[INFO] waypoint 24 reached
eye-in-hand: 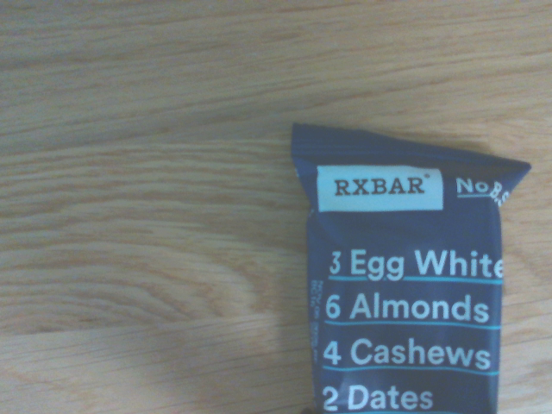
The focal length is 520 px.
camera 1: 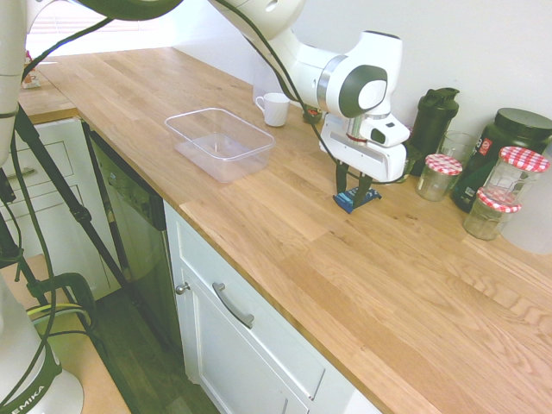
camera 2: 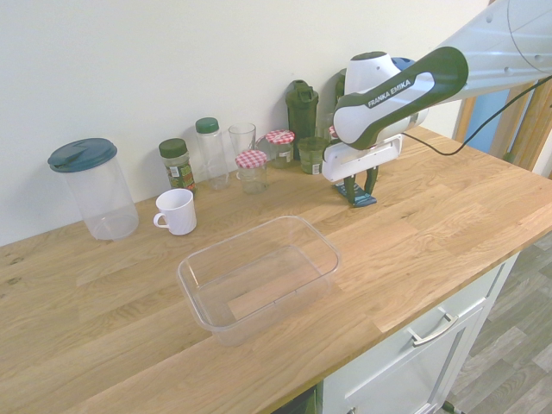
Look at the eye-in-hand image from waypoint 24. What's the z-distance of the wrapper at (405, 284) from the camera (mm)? 139
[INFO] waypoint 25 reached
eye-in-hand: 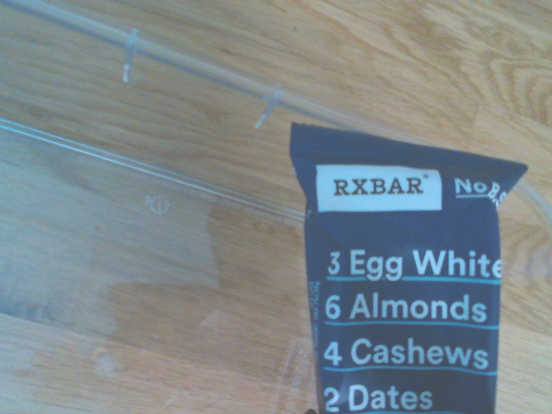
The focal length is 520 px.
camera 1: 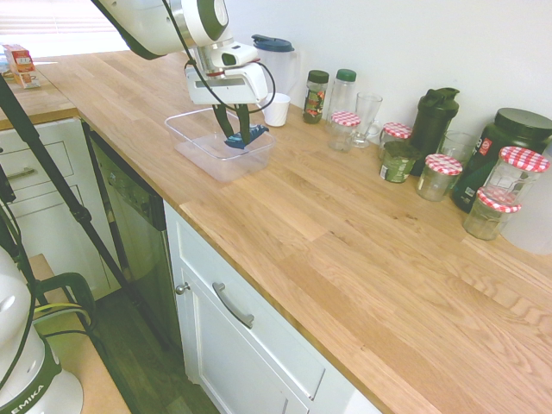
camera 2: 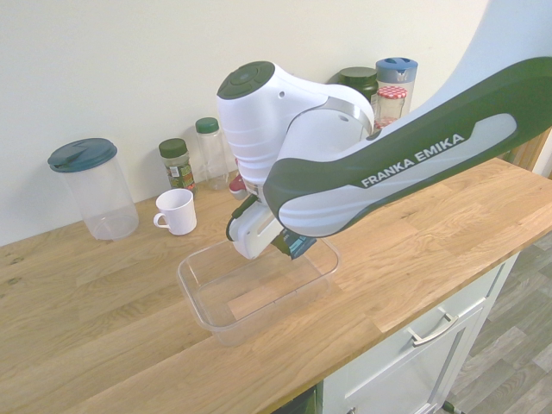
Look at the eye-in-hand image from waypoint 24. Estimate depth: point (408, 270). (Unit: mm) 139
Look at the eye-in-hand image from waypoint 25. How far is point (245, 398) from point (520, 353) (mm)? 132
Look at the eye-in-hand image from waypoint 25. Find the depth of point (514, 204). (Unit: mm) 256
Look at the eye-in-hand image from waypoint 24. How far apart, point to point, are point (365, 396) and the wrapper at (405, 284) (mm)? 32
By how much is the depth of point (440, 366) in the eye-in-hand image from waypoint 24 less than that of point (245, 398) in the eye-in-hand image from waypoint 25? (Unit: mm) 68
